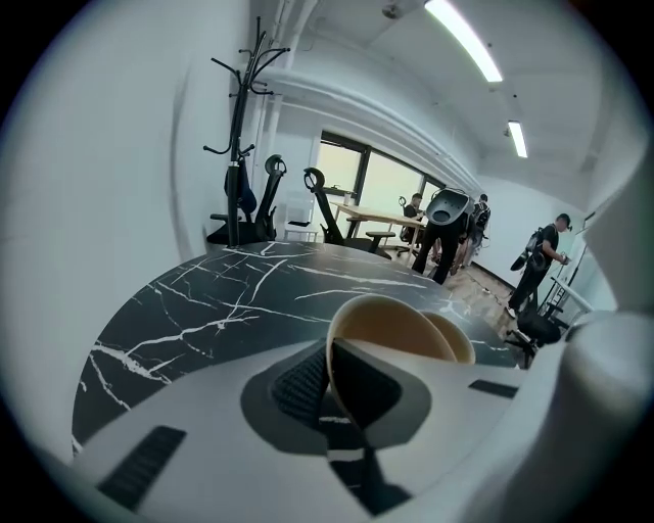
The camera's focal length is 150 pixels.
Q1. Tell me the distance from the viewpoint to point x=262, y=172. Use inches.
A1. Roughly 63 inches.

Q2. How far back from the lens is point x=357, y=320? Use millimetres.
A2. Roughly 127 millimetres.

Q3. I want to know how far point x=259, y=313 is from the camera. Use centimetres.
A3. Roughly 23 centimetres.

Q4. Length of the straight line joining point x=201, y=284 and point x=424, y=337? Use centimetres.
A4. Roughly 36 centimetres.

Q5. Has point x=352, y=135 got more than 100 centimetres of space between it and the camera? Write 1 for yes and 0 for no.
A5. 1

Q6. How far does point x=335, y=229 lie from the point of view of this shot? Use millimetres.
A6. Roughly 1179 millimetres.

